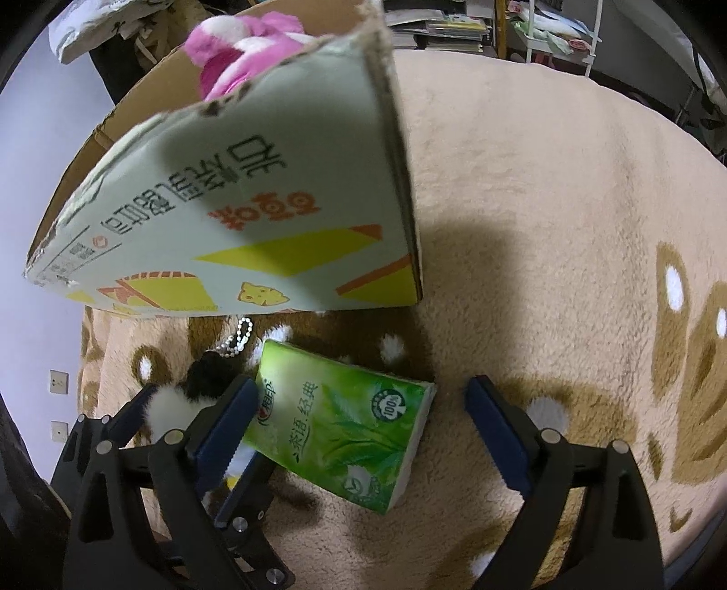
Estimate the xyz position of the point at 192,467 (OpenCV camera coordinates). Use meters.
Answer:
(-0.050, 0.049, 0.060)

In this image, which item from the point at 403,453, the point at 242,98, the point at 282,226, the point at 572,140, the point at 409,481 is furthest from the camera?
the point at 572,140

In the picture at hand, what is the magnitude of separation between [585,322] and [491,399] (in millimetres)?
70

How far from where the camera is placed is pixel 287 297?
0.112m

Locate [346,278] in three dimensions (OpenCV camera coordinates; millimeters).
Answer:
(-6, -7, 94)

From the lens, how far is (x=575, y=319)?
107 millimetres

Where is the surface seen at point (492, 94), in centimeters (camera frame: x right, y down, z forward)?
(10.2, -16.3, 15.8)

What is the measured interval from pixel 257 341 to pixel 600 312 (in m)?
0.184

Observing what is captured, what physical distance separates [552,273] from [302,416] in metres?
0.131

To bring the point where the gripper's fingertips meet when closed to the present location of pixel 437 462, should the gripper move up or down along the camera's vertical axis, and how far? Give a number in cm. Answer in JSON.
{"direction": "down", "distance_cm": 3.6}

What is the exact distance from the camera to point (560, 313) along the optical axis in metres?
0.110

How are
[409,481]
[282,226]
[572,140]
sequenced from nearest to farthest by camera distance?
[282,226]
[409,481]
[572,140]

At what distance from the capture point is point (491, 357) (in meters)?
0.114

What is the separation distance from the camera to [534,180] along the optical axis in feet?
0.426

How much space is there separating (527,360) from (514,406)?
3.8cm

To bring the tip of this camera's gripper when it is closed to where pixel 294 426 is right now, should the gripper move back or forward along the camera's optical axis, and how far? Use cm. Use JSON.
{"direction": "back", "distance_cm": 3.0}

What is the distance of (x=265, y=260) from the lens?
0.258 ft

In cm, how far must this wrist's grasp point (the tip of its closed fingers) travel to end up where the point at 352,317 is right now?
3.0

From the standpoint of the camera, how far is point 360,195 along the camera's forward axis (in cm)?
5.3

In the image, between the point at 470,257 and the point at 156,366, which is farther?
the point at 156,366

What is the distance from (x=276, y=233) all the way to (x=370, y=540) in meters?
0.147

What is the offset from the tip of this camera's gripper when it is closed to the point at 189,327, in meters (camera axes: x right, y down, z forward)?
(-0.112, -0.019, 0.026)

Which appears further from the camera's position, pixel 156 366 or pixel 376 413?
pixel 156 366

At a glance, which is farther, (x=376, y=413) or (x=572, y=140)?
(x=572, y=140)

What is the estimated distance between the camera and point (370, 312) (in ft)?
0.436

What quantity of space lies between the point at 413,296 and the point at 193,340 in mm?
136

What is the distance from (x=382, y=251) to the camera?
7.6 cm
